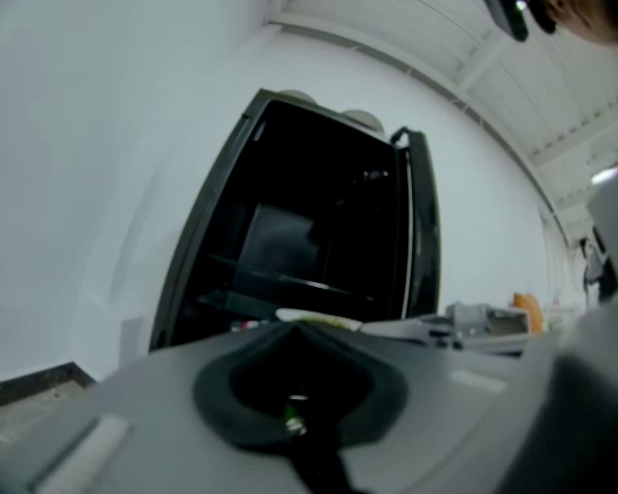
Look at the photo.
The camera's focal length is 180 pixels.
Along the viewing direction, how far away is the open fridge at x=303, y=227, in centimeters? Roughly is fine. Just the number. 59
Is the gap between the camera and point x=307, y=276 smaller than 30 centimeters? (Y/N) N
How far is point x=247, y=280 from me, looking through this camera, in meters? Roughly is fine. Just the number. 0.50
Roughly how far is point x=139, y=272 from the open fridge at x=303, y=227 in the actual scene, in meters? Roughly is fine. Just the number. 0.61
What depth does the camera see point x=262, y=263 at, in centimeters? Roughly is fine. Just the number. 53
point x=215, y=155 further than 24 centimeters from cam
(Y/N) Y
